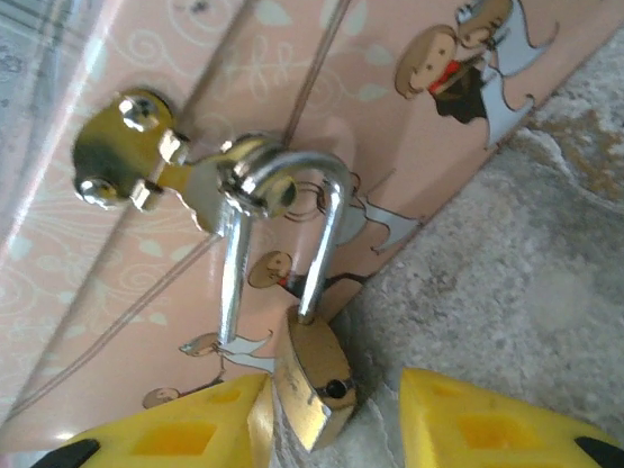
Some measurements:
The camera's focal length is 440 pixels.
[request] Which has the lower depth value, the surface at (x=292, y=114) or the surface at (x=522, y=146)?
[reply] surface at (x=292, y=114)
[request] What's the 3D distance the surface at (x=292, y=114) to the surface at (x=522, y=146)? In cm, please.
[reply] 5.7
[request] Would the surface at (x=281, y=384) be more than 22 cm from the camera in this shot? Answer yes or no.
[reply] no
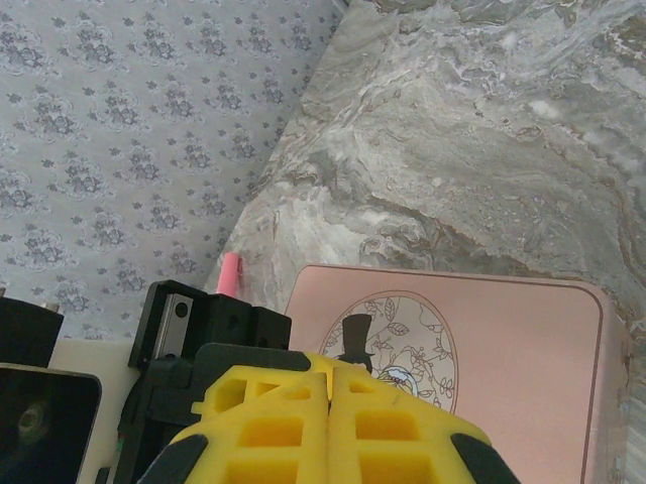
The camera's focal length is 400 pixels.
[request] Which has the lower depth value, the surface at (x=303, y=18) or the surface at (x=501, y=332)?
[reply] surface at (x=501, y=332)
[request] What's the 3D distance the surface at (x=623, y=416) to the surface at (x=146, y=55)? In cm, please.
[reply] 67.8
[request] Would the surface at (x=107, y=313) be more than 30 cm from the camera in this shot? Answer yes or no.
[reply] yes
